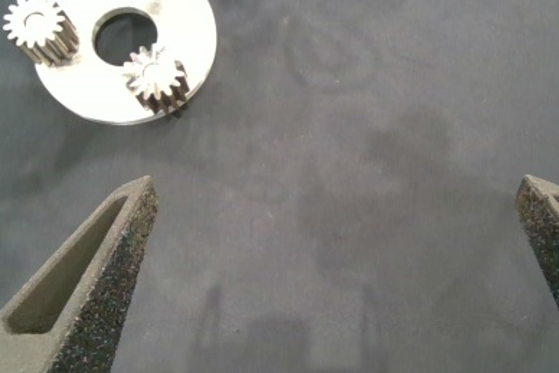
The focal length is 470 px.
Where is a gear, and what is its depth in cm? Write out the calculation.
Location: (38, 26)
Edges: (23, 49), (62, 10)
Apparent size = √((62 − 23)² + (49 − 10)²) = 55 px
Real size ≈ 4.0 cm
Depth = focal length × real size ÷ apparent size = 470 × 4.0 ÷ 55 = 34.2 cm
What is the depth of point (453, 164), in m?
0.35
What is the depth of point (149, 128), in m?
0.35
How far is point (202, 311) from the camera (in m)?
0.32
